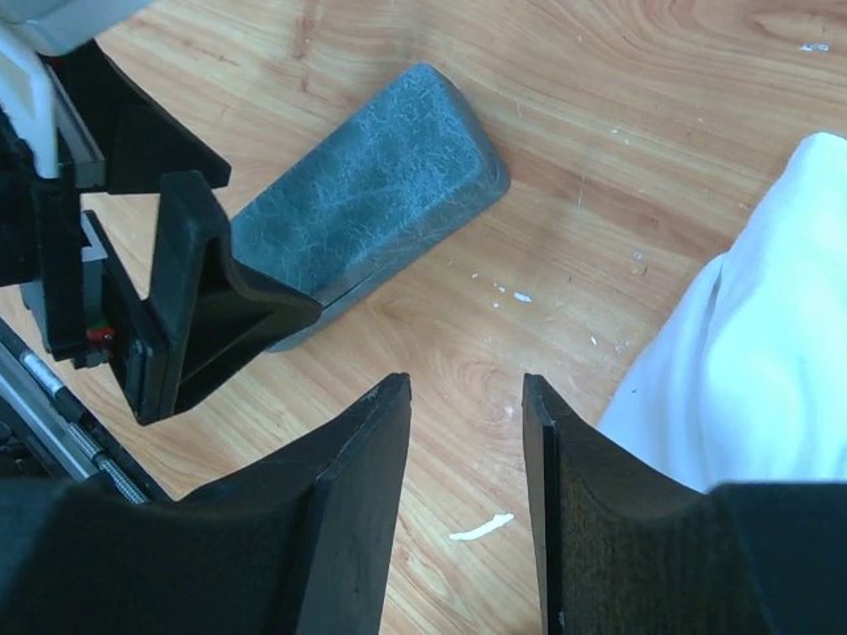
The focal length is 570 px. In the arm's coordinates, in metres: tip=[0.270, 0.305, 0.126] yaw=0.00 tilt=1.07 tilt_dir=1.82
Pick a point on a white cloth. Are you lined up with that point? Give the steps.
White cloth: at (845, 363)
Going straight down, the gripper lands at: (575, 393)
Offset right in the picture ≈ 0.091 m
Offset up in the picture ≈ 0.007 m
Picture right, in the arm's axes = (cos(yaw), sin(yaw)) = (cos(0.00), sin(0.00)) = (1.000, 0.000)
Picture up, in the arm's axes = (-sin(yaw), cos(yaw)) = (0.000, 1.000)
Move = offset right · picture right + offset up · picture up = 0.091 · (1.000, 0.000) + 0.007 · (0.000, 1.000) = (0.091, 0.007) m
Goal = tip + move = (0.270, 0.305) + (0.091, 0.007) = (0.361, 0.312) m
Length of the move = √(0.091² + 0.007²) = 0.091 m
Lined up (within 0.02 m)? 0.091 ≥ 0.02, so no
